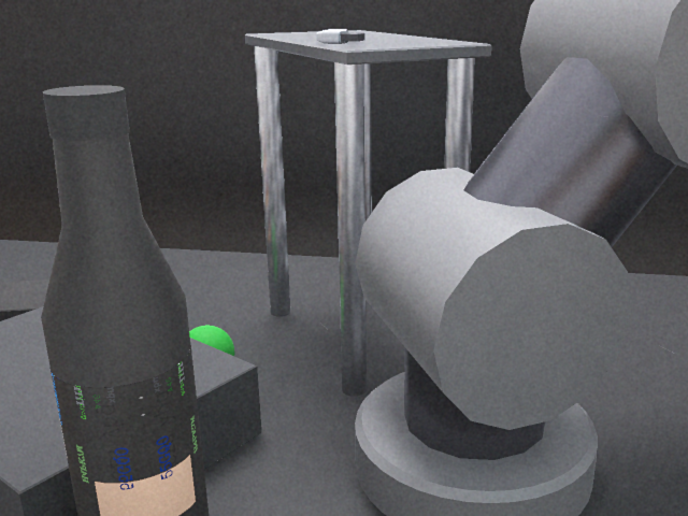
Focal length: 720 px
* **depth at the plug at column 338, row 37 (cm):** 45.2
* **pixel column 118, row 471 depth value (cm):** 31.4
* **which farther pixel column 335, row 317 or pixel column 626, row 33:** pixel column 335, row 317
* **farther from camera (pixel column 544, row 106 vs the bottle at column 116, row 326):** pixel column 544, row 106
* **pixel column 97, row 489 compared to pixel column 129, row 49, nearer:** pixel column 97, row 489
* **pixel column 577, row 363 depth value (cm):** 34.6
